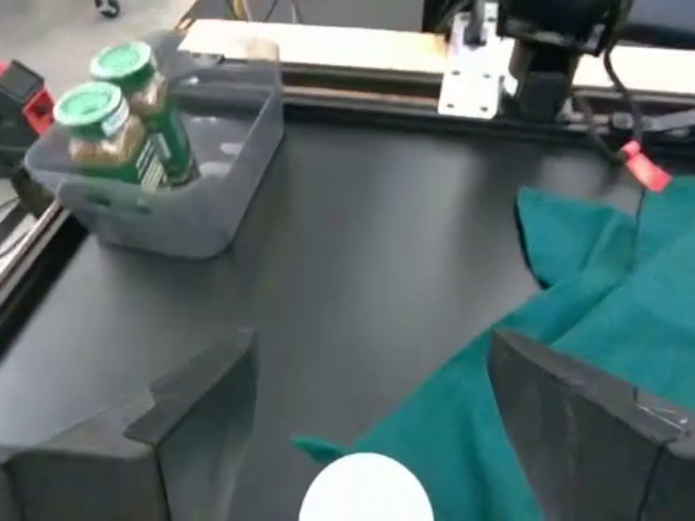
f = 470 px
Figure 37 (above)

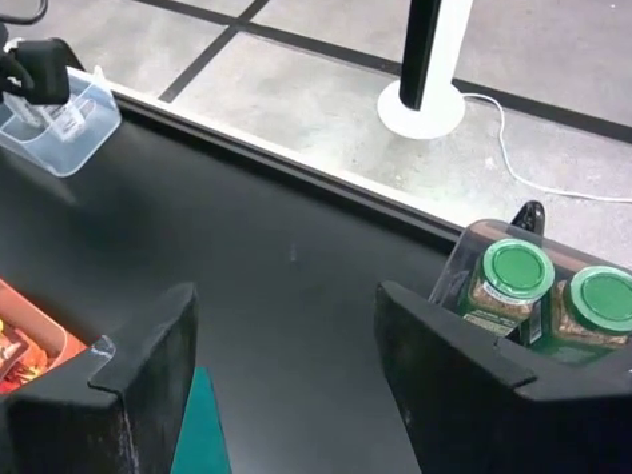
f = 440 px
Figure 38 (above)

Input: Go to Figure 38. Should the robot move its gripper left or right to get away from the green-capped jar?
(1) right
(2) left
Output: (2) left
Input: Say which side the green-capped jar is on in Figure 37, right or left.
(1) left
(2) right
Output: (1) left
